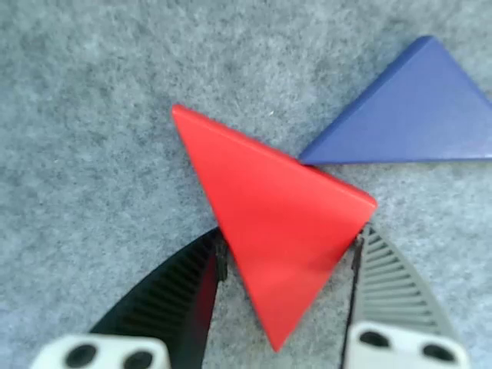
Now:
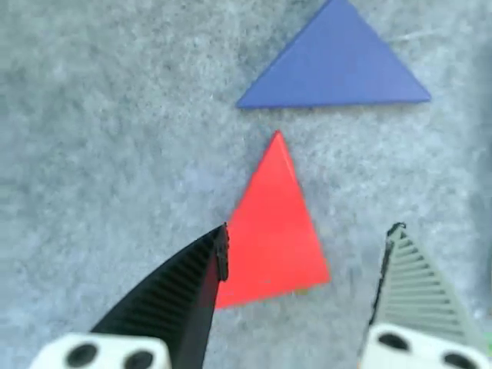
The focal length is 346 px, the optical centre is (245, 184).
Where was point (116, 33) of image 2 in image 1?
[174, 14]
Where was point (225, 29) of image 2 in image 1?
[309, 37]
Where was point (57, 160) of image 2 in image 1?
[63, 153]
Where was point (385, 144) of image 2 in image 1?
[455, 202]
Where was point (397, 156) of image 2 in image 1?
[464, 216]
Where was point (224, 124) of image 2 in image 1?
[278, 146]
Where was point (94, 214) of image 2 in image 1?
[95, 224]
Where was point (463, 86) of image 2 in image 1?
out of view
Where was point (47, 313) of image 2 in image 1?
[11, 330]
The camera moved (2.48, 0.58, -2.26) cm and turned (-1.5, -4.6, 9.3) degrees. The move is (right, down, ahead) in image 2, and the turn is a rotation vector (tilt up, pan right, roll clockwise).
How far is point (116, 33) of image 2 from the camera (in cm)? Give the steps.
Match in image 1: (174, 14)
Lens distortion: small
Corrected for the turn = (174, 14) rotated by (1.5, 4.6, -9.3) degrees = (175, 17)
Disparity in x = 175 - 116 = 59 px
Pixels from centre = 175 - 245 = -70 px
Depth = (focal length * move right - pixels from centre * move ahead) / disparity = (346 * 2.48 - (-70) * (-2.26)) / 59 = (858.08 - 158.2) / 59 = 699.88 / 59 = 11.9 cm
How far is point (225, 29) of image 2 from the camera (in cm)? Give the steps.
Match in image 1: (309, 37)
Lens distortion: small
Corrected for the turn = (309, 37) rotated by (1.5, 4.6, -9.3) degrees = (313, 13)
Disparity in x = 313 - 225 = 88 px
Pixels from centre = 313 - 245 = 68 px
Depth = (focal length * move right - pixels from centre * move ahead) / disparity = (346 * 2.48 - 68 * (-2.26)) / 88 = (858.08 - (-153.68)) / 88 = 1011.76 / 88 = 11.5 cm
